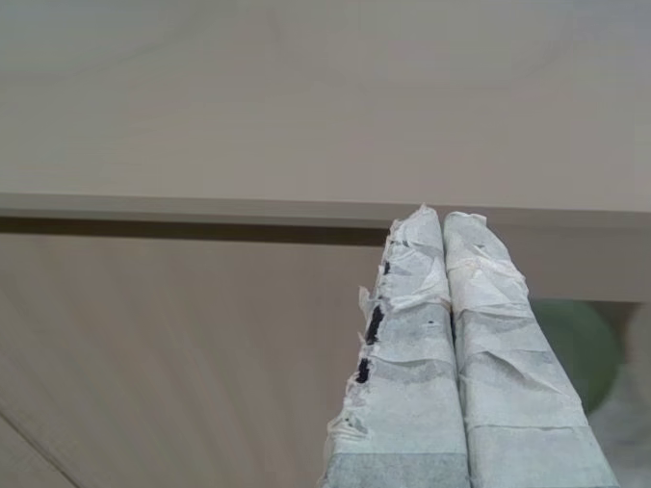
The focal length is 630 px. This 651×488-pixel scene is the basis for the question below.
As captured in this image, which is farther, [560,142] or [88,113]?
[88,113]

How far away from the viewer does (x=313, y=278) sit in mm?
412

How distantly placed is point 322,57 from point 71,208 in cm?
20.1

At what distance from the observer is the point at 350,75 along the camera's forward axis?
0.45 metres

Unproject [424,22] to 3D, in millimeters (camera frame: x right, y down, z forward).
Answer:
(77, -170, 486)

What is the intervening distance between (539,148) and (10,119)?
349 millimetres

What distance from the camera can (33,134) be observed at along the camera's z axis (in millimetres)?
433

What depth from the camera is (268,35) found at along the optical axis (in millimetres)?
490

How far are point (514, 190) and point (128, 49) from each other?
0.31 metres

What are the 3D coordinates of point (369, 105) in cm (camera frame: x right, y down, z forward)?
(3.1, -9.2, 42.4)

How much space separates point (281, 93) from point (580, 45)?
0.728 feet

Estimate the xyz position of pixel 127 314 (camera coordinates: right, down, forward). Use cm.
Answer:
(-14.2, 5.2, 47.0)

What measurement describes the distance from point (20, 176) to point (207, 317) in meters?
0.15

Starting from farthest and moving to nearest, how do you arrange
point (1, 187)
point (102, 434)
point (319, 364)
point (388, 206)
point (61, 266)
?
point (102, 434) → point (319, 364) → point (61, 266) → point (1, 187) → point (388, 206)

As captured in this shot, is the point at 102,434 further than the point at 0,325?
Yes

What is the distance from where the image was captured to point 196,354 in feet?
1.65

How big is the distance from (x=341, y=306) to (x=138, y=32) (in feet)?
0.88

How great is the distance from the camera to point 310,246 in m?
0.39

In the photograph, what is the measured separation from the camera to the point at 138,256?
418mm

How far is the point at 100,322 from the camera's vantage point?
0.48m

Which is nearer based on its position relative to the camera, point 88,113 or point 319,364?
point 88,113

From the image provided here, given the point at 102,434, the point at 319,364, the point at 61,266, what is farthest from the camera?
the point at 102,434

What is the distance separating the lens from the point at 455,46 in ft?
1.51
